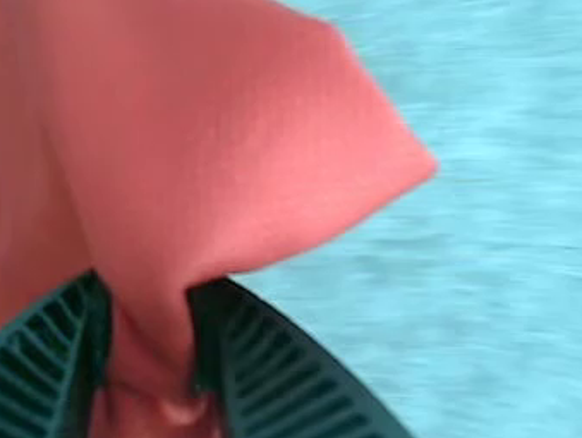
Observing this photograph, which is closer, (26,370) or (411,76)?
(26,370)

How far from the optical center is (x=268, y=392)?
0.337 ft

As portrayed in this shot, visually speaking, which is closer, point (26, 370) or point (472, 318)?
point (26, 370)

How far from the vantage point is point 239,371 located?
10.7cm

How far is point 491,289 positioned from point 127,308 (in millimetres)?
168

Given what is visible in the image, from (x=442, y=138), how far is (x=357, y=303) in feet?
0.208

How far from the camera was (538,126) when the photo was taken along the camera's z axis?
270mm

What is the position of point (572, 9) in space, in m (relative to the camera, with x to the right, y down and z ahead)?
(0.099, -0.074, 0.275)

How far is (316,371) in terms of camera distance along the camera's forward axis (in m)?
0.106

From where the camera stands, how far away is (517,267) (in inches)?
10.44

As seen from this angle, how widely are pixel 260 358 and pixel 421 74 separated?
0.598 feet

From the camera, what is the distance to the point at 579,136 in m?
0.271

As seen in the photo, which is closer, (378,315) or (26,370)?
(26,370)

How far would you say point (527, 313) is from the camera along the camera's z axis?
264 millimetres

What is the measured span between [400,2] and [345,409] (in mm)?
203

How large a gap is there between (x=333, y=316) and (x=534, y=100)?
102mm

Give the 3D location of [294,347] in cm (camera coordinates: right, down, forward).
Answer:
(0.0, 1.8, 11.1)

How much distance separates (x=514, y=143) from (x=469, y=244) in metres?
0.039

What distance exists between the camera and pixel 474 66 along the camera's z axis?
27.1 cm

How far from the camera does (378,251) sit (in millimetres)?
263

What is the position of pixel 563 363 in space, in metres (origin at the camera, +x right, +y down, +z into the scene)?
(0.088, 0.046, 0.263)
